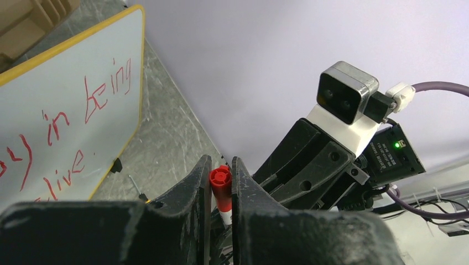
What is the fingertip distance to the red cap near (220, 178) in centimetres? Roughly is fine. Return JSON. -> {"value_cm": 3}
